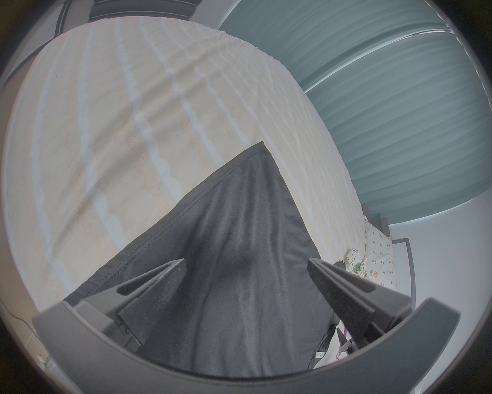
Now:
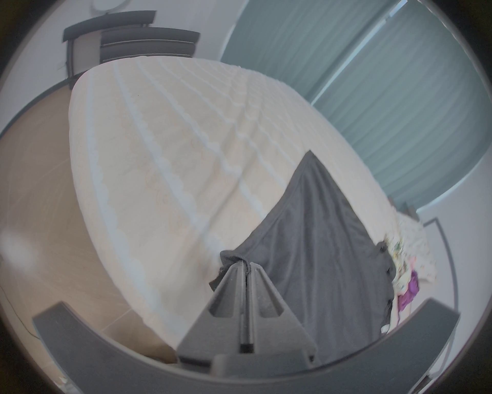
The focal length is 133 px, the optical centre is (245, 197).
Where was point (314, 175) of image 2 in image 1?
[251, 181]
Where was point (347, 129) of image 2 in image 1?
[337, 127]
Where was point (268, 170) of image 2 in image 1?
[158, 173]
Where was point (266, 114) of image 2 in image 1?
[214, 85]
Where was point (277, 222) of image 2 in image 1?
[141, 259]
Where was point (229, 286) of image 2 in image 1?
on the gripper
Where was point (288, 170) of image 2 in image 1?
[203, 172]
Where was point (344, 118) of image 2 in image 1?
[336, 115]
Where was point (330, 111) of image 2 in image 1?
[323, 103]
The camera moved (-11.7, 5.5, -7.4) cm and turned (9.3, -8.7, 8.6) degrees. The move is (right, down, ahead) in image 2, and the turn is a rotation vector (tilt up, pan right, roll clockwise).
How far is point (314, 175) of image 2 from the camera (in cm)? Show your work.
Same point in image 1: (251, 181)
Lens distortion: too large to triangulate
Estimated depth ~ 28.1 cm
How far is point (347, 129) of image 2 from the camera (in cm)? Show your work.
Same point in image 1: (337, 127)
Lens distortion: too large to triangulate
Estimated depth ~ 111.2 cm
